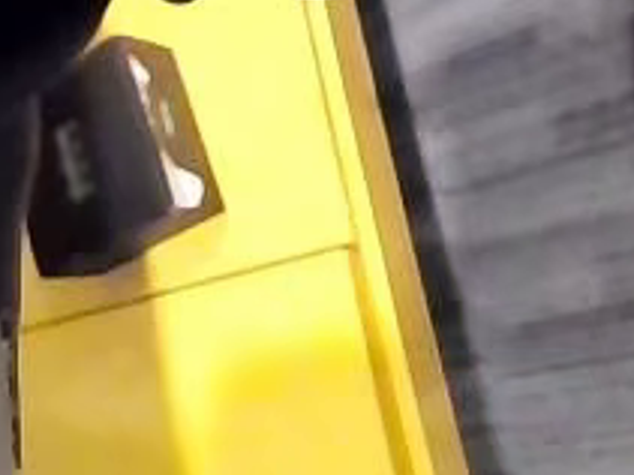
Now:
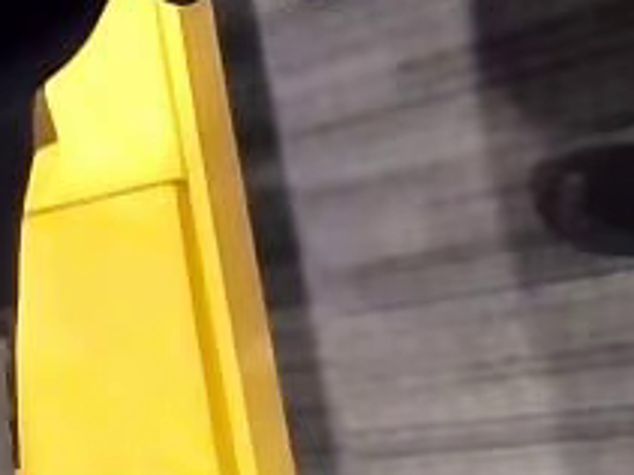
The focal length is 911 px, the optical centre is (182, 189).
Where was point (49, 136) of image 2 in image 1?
[216, 205]
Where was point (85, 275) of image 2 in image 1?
[260, 343]
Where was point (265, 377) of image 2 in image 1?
[449, 443]
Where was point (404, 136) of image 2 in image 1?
[567, 189]
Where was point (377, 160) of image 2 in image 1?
[539, 215]
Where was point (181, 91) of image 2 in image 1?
[349, 158]
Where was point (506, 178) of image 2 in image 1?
out of view
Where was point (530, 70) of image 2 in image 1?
out of view
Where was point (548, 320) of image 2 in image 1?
out of view
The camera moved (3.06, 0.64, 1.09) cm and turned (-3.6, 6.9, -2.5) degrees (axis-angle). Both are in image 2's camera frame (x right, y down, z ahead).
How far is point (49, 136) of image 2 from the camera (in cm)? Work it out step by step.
Match in image 1: (216, 205)
Lens distortion: small
Without the rotation = (216, 205) rotated by (3.6, -6.9, 2.5) degrees = (107, 147)
Disparity in x = 107 − 49 = 58 px
Pixels from centre = 107 − 182 = -75 px
Depth = (focal length × move right − pixels from centre × move ahead) ÷ disparity = (911 × 3.06 − (-75) × 1.09) ÷ 58 = (2787.66 − (-81.75)) ÷ 58 = 2869.41 ÷ 58 = 49.5 cm
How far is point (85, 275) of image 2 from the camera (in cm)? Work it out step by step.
Match in image 1: (260, 343)
Lens distortion: small
Without the rotation = (260, 343) rotated by (3.6, -6.9, 2.5) degrees = (144, 285)
Disparity in x = 144 − 85 = 59 px
Pixels from centre = 144 − 182 = -38 px
Depth = (focal length × move right − pixels from centre × move ahead) ÷ disparity = (911 × 3.06 − (-38) × 1.09) ÷ 59 = (2787.66 − (-41.42)) ÷ 59 = 2829.08 ÷ 59 = 48.0 cm
